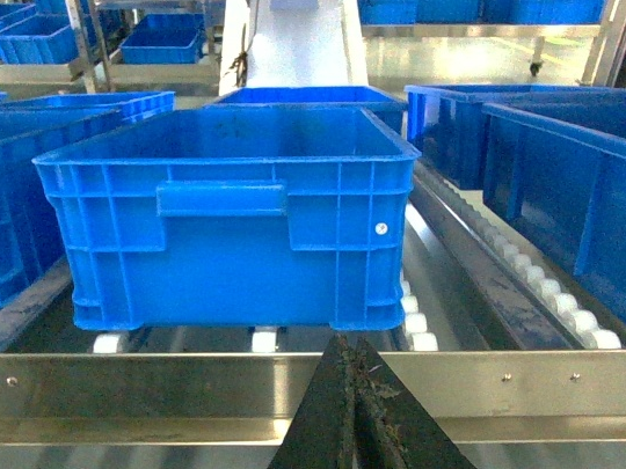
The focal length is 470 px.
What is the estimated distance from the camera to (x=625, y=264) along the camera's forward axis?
45.8 cm

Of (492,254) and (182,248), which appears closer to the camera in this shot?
(182,248)

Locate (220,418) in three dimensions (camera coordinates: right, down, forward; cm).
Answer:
(-7.8, 15.7, 38.7)

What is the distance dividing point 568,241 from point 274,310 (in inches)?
14.66

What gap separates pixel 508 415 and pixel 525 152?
0.408 m

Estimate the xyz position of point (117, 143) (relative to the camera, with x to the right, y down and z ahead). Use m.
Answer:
(-0.217, -0.102, 0.514)

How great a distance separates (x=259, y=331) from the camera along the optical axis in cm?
43.8

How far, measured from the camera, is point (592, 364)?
376 millimetres

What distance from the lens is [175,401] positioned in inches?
14.98

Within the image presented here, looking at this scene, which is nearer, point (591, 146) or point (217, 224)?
point (217, 224)

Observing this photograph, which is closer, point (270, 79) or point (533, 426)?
point (533, 426)

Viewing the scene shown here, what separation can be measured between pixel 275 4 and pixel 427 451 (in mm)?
1555

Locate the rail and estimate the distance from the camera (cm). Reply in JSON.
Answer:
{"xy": [95, 385], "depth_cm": 37.1}

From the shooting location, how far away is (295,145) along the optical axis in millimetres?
797

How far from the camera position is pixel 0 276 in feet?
1.517

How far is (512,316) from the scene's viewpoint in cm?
42.4

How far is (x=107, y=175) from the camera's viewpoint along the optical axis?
369 mm

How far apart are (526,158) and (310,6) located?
3.389 feet
